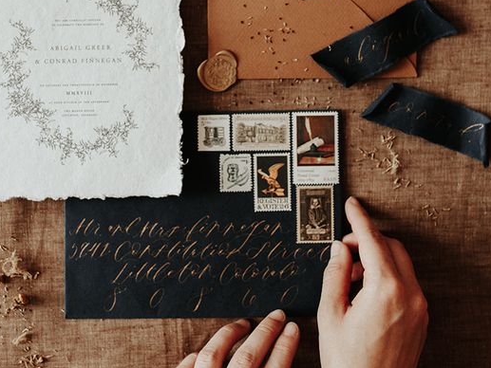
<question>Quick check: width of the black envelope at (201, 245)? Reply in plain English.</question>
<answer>Somewhere near 18.5 cm.</answer>
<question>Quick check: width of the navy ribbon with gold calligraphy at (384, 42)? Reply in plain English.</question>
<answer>Approximately 3.1 cm.</answer>
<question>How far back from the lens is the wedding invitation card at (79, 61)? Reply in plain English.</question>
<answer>58.0 cm.</answer>
